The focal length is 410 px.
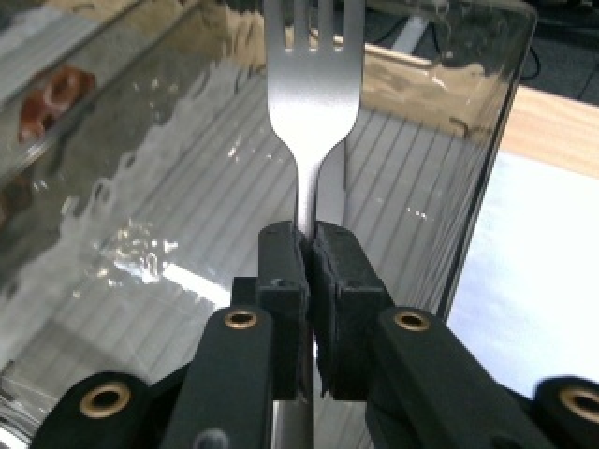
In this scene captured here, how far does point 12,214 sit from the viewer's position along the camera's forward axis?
14.4 centimetres

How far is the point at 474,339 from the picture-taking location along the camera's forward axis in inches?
7.44

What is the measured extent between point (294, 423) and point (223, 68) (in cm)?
21.8

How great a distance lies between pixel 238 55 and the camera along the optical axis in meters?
0.258

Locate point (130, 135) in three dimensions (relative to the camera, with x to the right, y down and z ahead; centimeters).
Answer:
(-8.2, -4.3, 19.0)

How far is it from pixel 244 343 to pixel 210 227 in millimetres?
158

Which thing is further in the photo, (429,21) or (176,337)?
(429,21)

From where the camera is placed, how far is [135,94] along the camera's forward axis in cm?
18.4

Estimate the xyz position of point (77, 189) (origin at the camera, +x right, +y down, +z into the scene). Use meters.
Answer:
(-0.098, -0.015, 0.171)

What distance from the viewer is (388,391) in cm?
6.8

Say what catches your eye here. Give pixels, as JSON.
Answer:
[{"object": "silver fork", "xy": [313, 88]}]

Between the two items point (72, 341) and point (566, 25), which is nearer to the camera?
point (72, 341)

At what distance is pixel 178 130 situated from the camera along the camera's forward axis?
8.91 inches

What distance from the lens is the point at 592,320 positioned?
0.195 m

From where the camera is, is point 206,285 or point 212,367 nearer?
point 212,367

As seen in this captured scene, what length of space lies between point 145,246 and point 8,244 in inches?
2.66

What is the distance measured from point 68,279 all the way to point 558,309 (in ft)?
0.756

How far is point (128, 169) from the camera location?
199 mm
